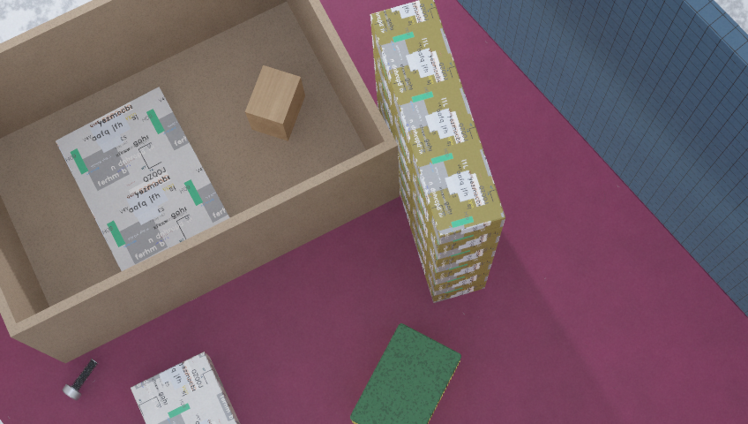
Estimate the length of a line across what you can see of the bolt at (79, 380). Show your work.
Actual size ~ 4.2 cm
Opposite edges: (68, 396), (94, 361)
Size in pixels = sqrt((94 - 68)**2 + (396 - 361)**2) = 44 px
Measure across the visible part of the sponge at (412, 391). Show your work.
Actual size ~ 6.8 cm
Opposite edges: (374, 371), (436, 404)
Size in pixels = sqrt((436 - 374)**2 + (404 - 371)**2) = 70 px
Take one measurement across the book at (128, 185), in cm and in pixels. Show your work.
Actual size ~ 12.2 cm
Opposite edges: (88, 206), (194, 152)
Size in pixels = sqrt((194 - 88)**2 + (206 - 152)**2) = 119 px
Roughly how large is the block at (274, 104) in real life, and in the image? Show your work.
Actual size ~ 6.9 cm
Opposite edges: (264, 133), (286, 72)
Size in pixels = sqrt((286 - 264)**2 + (133 - 72)**2) = 65 px
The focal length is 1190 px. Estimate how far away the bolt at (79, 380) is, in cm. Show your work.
Depth = focal length * actual size / size in pixels = 1190 * 4.2 / 44 = 113.6 cm
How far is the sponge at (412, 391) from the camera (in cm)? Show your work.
Depth = focal length * actual size / size in pixels = 1190 * 6.8 / 70 = 115.6 cm
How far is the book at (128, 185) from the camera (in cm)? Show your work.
Depth = focal length * actual size / size in pixels = 1190 * 12.2 / 119 = 122.0 cm
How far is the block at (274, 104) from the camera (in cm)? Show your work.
Depth = focal length * actual size / size in pixels = 1190 * 6.9 / 65 = 126.3 cm
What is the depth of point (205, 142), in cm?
125.8
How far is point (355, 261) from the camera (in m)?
1.224
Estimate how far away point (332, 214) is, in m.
1.178
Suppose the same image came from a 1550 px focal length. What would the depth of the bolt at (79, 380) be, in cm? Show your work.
Depth = focal length * actual size / size in pixels = 1550 * 4.2 / 44 = 148.0 cm
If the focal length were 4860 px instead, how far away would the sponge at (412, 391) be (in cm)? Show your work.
Depth = focal length * actual size / size in pixels = 4860 * 6.8 / 70 = 472.1 cm
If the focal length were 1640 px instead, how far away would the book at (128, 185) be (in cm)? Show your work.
Depth = focal length * actual size / size in pixels = 1640 * 12.2 / 119 = 168.1 cm
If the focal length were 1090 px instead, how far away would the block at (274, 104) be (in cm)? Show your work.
Depth = focal length * actual size / size in pixels = 1090 * 6.9 / 65 = 115.7 cm
